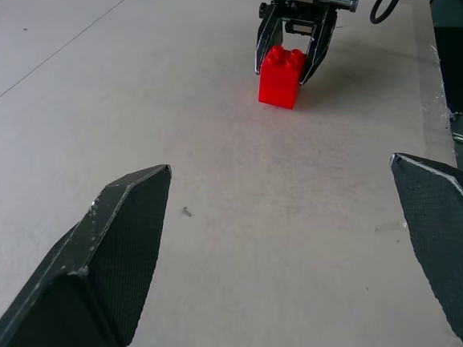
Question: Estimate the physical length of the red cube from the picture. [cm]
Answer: roughly 4.5 cm

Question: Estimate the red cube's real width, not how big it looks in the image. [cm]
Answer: roughly 3.2 cm

